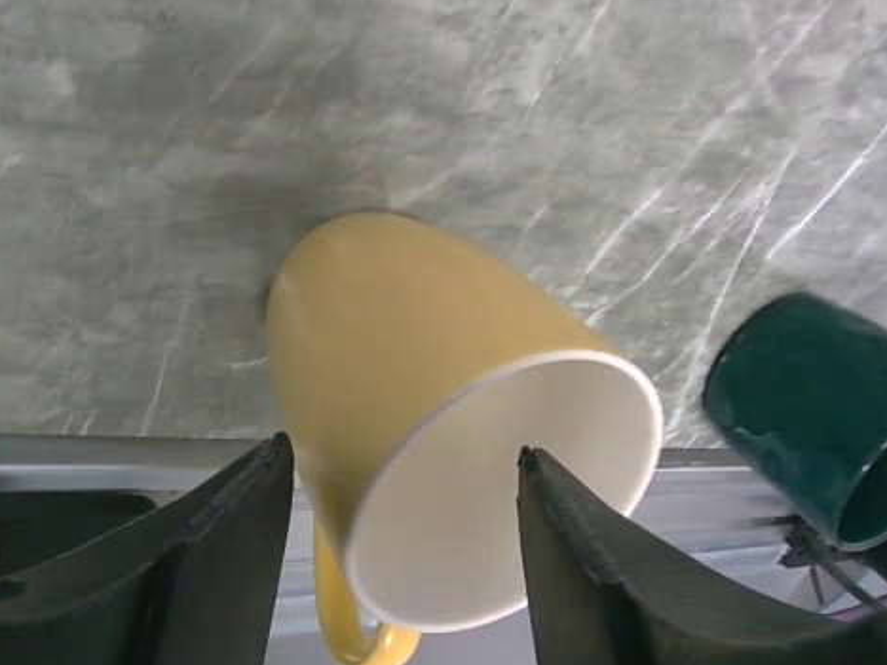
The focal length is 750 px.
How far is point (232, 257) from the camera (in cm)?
21.6
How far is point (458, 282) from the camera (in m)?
0.17
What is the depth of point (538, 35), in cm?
21.9
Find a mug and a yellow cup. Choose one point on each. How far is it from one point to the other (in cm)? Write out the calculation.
Mug: at (857, 420), depth ≈ 28.6 cm
Yellow cup: at (422, 360), depth ≈ 14.8 cm
Offset in the image plane ≈ 16.8 cm
Depth offset = 28.6 - 14.8 = 13.8 cm
Distance = √(offset in the image plane² + depth offset²) = √(16.8² + 13.8²) = 21.7 cm
